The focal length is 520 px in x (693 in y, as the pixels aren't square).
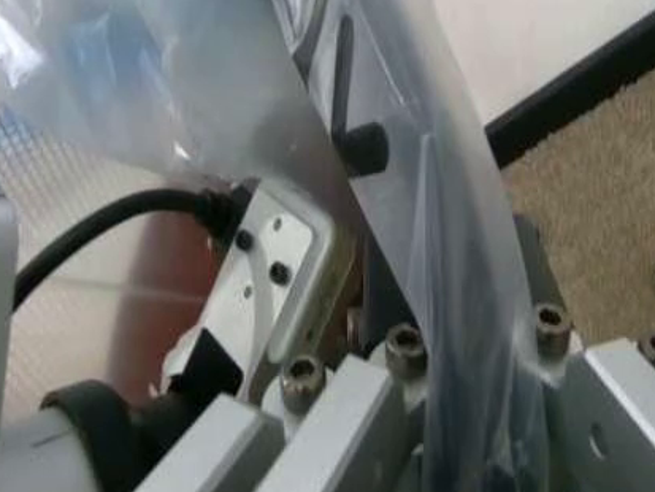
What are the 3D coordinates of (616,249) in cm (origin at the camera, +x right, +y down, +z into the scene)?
(26.0, 0.3, 44.0)

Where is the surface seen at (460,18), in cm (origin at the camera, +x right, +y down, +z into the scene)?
(12.0, -15.4, 44.6)

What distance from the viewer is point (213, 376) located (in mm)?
184

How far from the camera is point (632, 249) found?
43.2cm

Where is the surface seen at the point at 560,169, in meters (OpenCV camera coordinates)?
(0.239, -0.059, 0.504)

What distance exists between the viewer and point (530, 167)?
0.528 metres

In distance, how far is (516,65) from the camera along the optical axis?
47.8 centimetres

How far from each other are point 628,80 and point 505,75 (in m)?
0.125

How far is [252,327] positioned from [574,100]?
43.6cm

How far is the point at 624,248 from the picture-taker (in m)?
0.437

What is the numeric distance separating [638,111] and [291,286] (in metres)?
0.438

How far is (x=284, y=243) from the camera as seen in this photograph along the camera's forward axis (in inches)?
7.35

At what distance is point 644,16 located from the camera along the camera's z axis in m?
0.442

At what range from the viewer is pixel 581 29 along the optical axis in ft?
1.485

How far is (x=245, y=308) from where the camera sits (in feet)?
0.605
